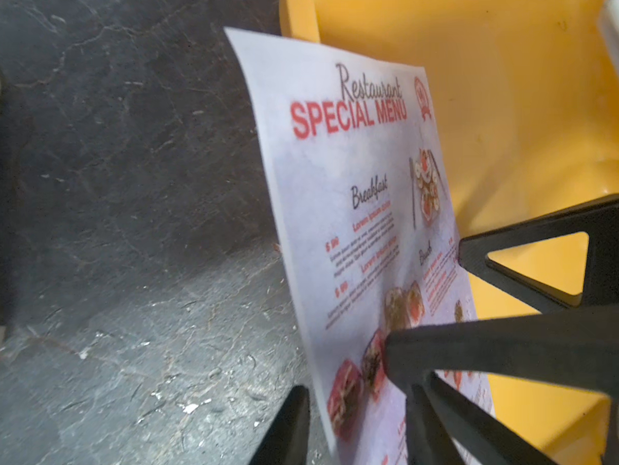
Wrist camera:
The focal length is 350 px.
- distance camera to the point at (122, 61): 148 millimetres
- estimated depth of the point at (288, 339): 178 millimetres
- the point at (122, 195) depth estimate: 153 millimetres
- the point at (349, 93) distance from viewpoint: 104 millimetres
- the point at (225, 98) behind the point at (350, 403) (depth): 65 millimetres
- viewer distance to the point at (225, 195): 163 millimetres
- range the point at (350, 403) to the point at (225, 195): 103 millimetres
